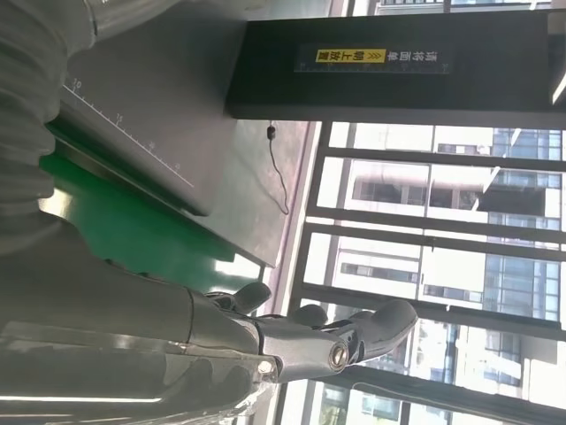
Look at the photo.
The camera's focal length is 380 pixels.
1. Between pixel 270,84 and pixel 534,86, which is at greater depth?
Pixel 270,84
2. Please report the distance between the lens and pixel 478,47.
41.6 centimeters
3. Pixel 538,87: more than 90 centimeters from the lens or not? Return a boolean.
False
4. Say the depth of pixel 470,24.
42.7 centimeters
